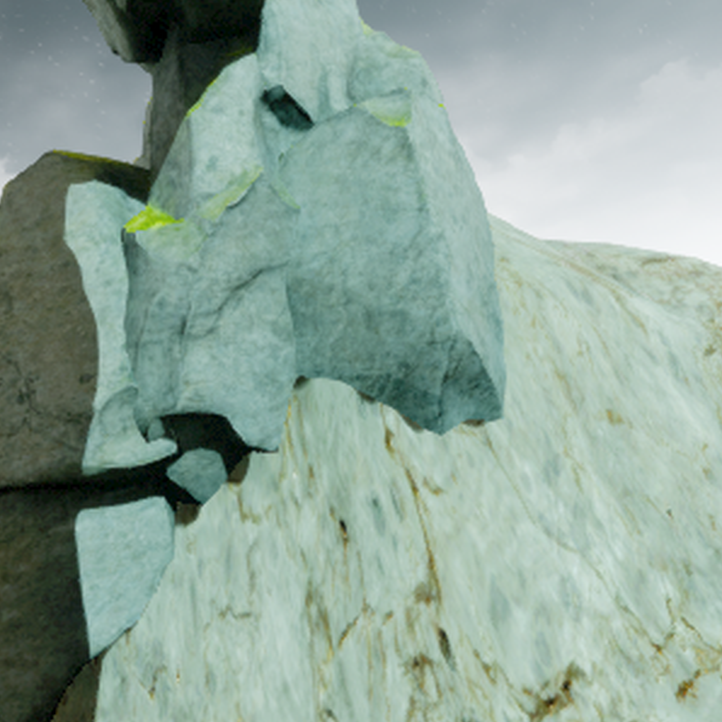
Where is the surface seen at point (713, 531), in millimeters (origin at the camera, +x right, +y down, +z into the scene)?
(6160, 2942, 14624)

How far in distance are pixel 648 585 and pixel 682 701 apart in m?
1.78

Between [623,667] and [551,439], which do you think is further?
[551,439]

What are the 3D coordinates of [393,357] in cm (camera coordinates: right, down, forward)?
(55, -11, 1434)

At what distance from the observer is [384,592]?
13.9 meters

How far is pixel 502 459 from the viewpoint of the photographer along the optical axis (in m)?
14.9

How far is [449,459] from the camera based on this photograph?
1459cm

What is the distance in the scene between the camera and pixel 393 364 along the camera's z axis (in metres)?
14.4

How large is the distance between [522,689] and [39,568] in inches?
344

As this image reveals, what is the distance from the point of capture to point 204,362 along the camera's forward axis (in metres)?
13.8

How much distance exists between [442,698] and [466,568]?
2085 mm

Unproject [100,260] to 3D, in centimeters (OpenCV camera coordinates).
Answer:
(-498, -193, 1427)

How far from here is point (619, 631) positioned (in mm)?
13730

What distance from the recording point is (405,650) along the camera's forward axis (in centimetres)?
1347

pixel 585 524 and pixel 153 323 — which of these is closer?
pixel 153 323

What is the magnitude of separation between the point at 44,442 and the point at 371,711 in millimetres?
7264

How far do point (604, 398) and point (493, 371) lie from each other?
2371mm

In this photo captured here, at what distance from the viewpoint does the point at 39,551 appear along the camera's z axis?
14403 millimetres

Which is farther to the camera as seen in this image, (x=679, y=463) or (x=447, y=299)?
(x=679, y=463)

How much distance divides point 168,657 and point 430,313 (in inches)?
312

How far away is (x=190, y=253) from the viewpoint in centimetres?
1324
